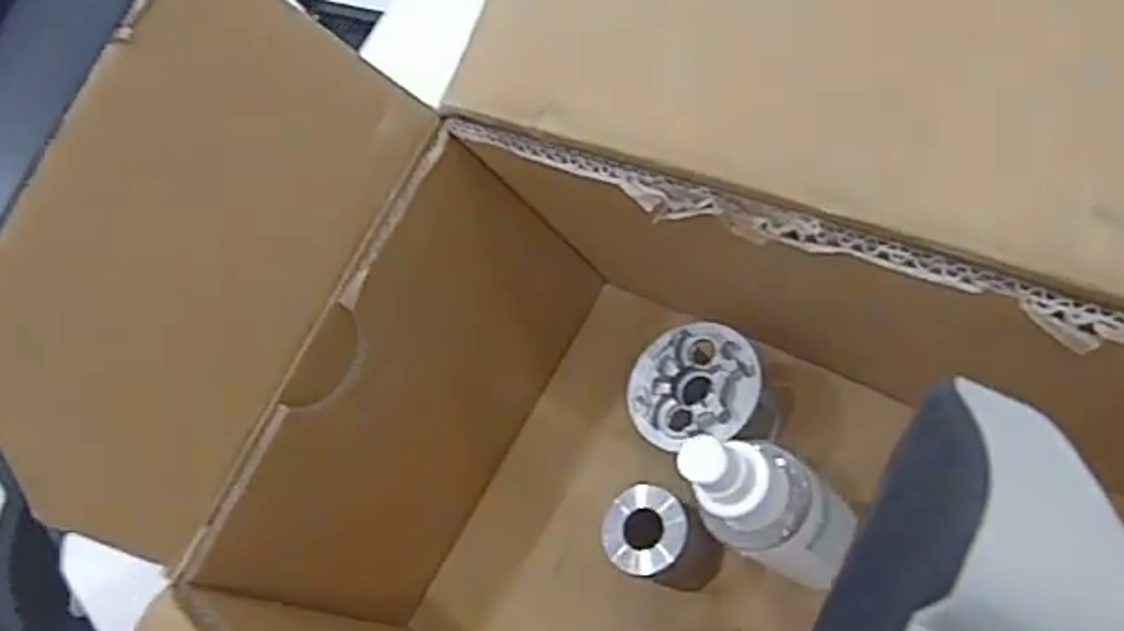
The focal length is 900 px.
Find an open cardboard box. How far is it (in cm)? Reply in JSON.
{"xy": [1004, 23], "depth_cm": 23.4}
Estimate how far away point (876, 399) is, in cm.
38.0
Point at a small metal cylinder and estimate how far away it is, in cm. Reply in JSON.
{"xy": [650, 533], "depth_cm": 38.9}
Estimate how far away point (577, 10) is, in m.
0.334
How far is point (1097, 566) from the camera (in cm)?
7.5
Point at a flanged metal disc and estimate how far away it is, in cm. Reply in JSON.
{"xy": [696, 383], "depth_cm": 38.4}
